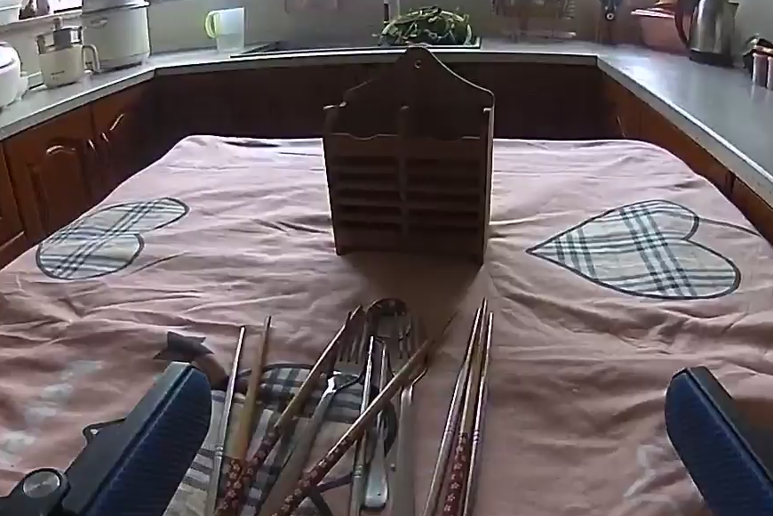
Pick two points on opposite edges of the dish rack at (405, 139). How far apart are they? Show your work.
Physical size ≈ 14.1 cm
Edge pixels: (323, 149), (491, 157)
Size in pixels = √((491 − 323)² + (157 − 149)²) = 168 px
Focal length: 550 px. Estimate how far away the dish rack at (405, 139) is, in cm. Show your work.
Distance = focal length × physical size / size in pixels = 550 × 14.1 / 168 = 46.2 cm
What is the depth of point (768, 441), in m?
0.08
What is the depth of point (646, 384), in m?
0.31
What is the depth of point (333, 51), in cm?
159.7
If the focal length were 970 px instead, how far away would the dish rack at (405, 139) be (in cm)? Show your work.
Distance = focal length × physical size / size in pixels = 970 × 14.1 / 168 = 81.4 cm
